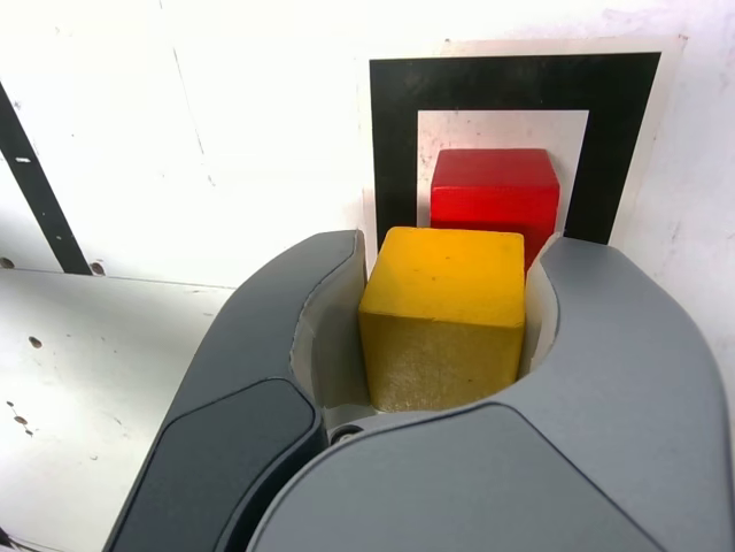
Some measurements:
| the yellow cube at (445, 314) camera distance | 107 millimeters |
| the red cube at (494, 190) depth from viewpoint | 141 millimeters |
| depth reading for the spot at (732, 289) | 184 millimeters |
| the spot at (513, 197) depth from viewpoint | 141 millimeters |
